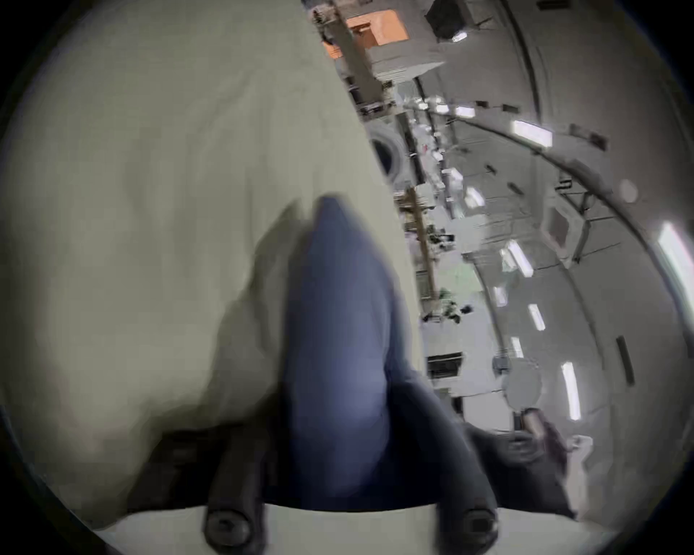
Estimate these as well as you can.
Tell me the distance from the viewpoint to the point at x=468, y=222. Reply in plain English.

It's roughly 6.21 m from the lens.

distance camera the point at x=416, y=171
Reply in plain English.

1.34 m or so.

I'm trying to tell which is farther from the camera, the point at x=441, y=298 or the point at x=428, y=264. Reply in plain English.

The point at x=441, y=298 is the farther one.

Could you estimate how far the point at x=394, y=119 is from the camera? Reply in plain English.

The point at x=394, y=119 sits about 1.08 m away.

